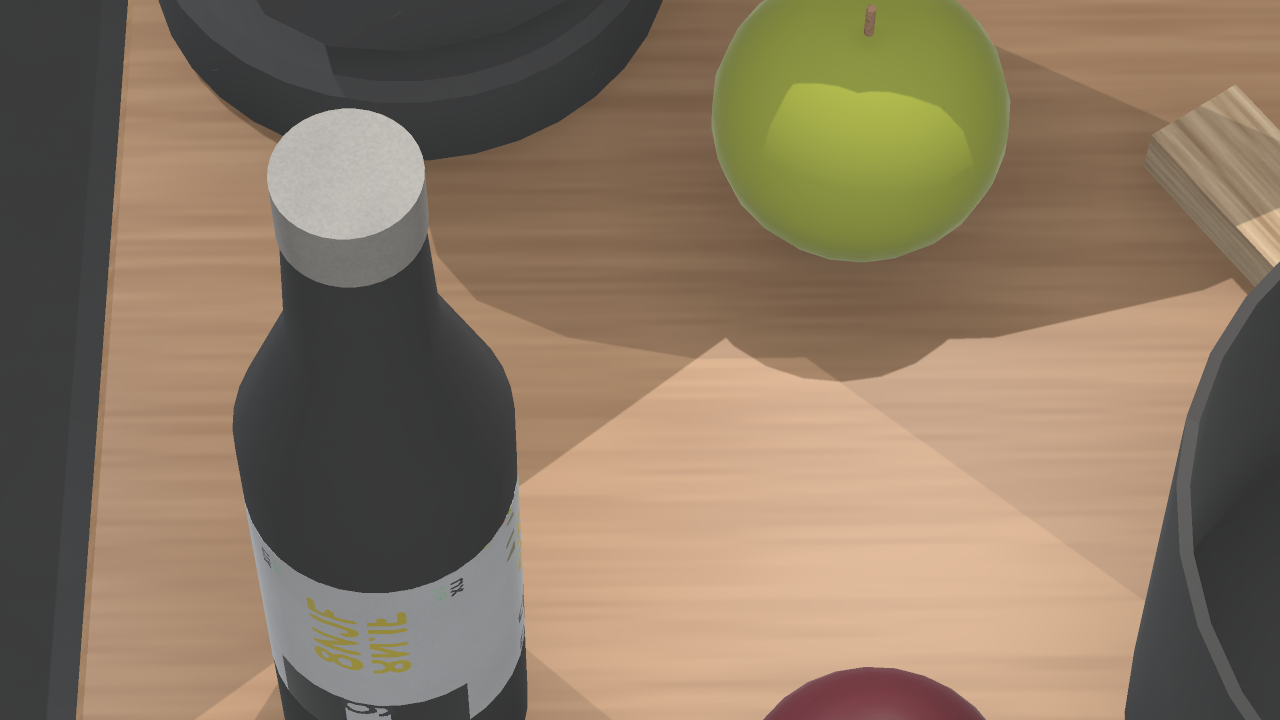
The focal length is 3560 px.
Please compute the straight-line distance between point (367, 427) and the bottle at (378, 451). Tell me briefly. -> The 3D distance between point (367, 427) and the bottle at (378, 451) comes to 0.7 cm.
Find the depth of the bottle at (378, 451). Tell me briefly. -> The range from the camera to the bottle at (378, 451) is 72.5 cm.
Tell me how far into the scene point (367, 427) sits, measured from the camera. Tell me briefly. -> The distance from the camera to point (367, 427) is 72.1 cm.
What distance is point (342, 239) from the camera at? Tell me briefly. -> Point (342, 239) sits 66.9 cm from the camera.
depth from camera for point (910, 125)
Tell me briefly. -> In this image, the depth of point (910, 125) is roughly 88.6 cm.
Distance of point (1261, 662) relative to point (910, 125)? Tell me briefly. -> distance from point (910, 125) to point (1261, 662) is roughly 15.8 cm
